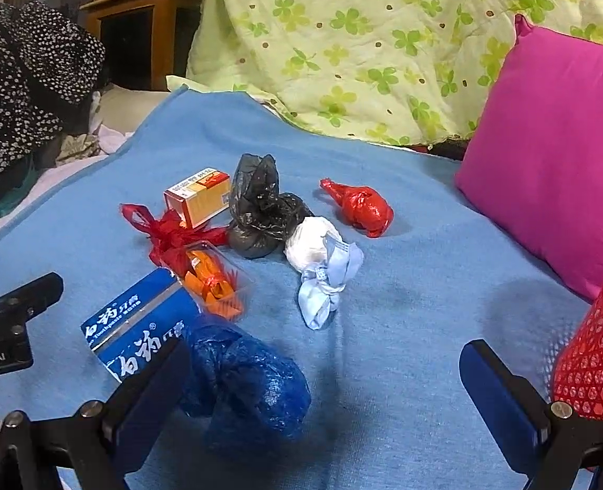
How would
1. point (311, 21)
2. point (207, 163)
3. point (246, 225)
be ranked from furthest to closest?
point (311, 21) → point (207, 163) → point (246, 225)

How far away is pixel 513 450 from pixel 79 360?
313mm

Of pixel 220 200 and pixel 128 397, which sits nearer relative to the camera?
pixel 128 397

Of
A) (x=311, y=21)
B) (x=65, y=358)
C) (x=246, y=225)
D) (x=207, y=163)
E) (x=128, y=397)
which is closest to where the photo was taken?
(x=128, y=397)

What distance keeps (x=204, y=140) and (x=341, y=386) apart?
563mm

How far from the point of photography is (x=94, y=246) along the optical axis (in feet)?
1.16

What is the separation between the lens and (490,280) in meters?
0.37

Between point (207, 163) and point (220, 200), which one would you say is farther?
point (207, 163)

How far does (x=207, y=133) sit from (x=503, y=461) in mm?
718

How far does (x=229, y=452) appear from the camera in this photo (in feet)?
0.63

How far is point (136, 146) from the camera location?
610 mm

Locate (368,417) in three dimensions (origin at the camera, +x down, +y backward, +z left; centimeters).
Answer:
(13.6, -22.5, -5.1)

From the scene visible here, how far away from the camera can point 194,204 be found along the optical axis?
1.192 feet

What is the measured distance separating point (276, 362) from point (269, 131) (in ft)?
2.01

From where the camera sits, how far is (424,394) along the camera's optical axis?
0.24 meters

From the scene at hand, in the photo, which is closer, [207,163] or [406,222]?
[406,222]

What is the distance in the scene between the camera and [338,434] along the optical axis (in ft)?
0.70

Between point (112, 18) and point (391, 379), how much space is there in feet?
4.14

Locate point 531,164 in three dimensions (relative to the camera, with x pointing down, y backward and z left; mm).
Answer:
(-122, -385, -343)

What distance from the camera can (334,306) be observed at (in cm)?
30.0

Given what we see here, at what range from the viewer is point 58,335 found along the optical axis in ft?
0.80

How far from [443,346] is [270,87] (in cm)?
84.5

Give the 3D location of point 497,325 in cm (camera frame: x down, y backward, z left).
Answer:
(9.2, -31.0, -22.0)
